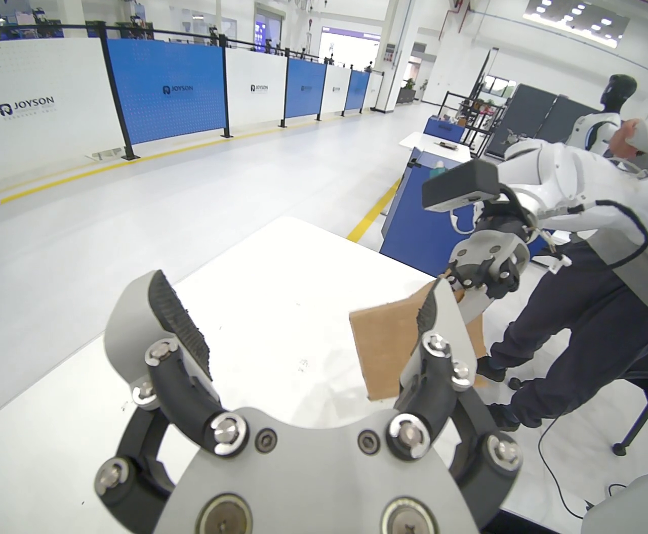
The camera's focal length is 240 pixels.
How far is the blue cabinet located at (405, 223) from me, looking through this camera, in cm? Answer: about 114.6 cm
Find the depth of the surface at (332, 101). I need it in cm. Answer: about 491.9 cm
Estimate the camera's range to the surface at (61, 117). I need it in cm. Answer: about 173.9 cm
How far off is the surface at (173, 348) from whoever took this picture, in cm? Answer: about 7.5 cm
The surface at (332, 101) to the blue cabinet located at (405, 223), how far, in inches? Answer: about 197.8 in
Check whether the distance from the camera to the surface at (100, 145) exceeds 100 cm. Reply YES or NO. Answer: YES
